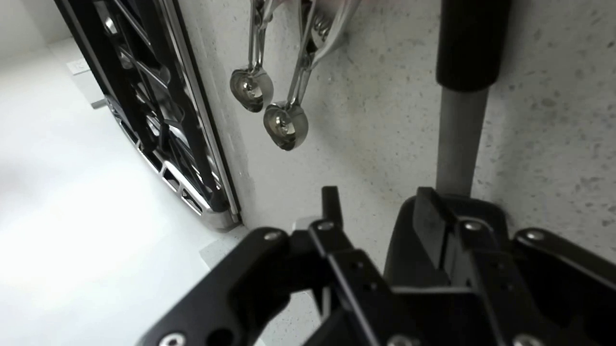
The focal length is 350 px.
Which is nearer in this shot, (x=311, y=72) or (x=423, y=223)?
(x=423, y=223)

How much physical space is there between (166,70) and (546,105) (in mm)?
454

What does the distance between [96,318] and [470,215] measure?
2.289ft

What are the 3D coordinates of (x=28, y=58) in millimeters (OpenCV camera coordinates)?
(-1158, -473, 1454)

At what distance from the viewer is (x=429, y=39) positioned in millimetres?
188

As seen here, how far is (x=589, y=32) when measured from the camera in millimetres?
134

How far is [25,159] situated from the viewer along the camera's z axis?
3.257ft

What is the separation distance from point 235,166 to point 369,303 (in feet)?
1.715

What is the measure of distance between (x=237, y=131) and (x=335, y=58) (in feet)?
0.864

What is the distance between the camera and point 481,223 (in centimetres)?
12.8

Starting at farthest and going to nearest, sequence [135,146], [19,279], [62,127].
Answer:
[62,127] > [135,146] > [19,279]

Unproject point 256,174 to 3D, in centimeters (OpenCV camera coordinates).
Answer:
(-7.8, 0.1, 51.4)

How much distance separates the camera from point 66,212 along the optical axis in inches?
33.10

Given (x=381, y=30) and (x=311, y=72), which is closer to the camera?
(x=381, y=30)

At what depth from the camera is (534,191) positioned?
0.183 metres

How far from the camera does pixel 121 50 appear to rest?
2.299 ft

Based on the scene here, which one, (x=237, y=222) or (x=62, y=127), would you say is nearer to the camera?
(x=237, y=222)

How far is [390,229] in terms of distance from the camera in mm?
308

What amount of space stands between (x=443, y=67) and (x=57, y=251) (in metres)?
0.873

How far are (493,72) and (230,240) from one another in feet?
2.083

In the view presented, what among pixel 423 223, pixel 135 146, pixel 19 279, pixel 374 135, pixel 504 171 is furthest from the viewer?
pixel 135 146

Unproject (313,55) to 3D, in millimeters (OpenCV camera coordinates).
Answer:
(2, -82, 244)

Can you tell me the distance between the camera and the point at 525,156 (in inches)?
7.00
